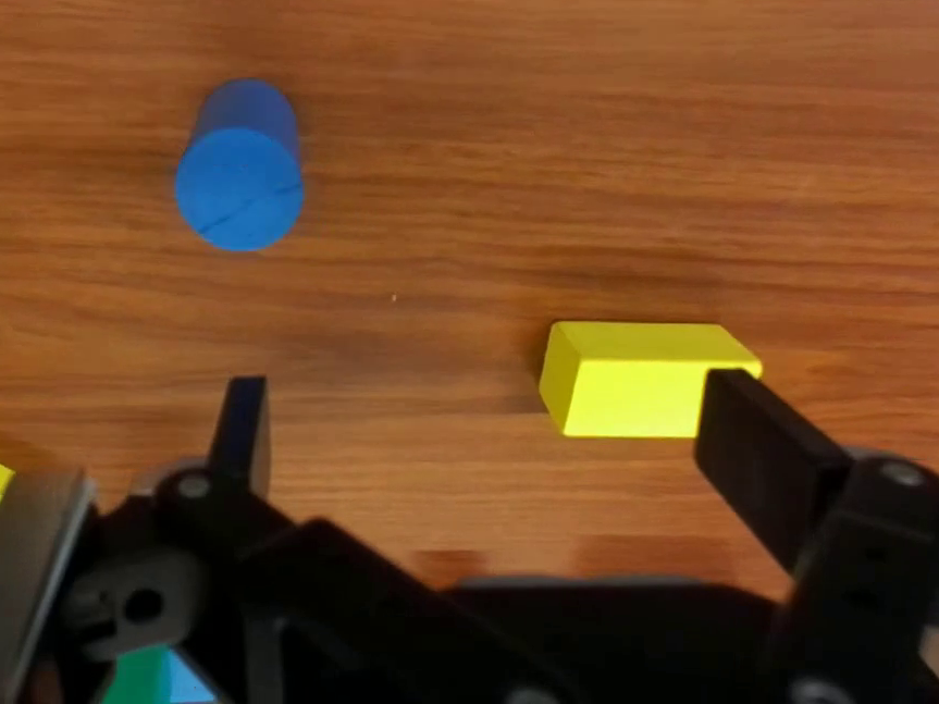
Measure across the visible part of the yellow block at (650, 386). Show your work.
True size ≈ 3.9 cm
Opposite edges: (650, 323), (650, 436)
Size in pixels = 436 − 323 = 113 px
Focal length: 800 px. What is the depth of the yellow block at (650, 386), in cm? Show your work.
Depth = focal length × true size ÷ size in pixels = 800 × 3.9 ÷ 113 = 27.6 cm
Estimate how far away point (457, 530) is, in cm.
31.7
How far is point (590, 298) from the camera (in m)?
0.28
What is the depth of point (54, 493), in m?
0.11
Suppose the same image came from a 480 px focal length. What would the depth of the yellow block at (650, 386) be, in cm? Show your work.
Depth = focal length × true size ÷ size in pixels = 480 × 3.9 ÷ 113 = 16.6 cm
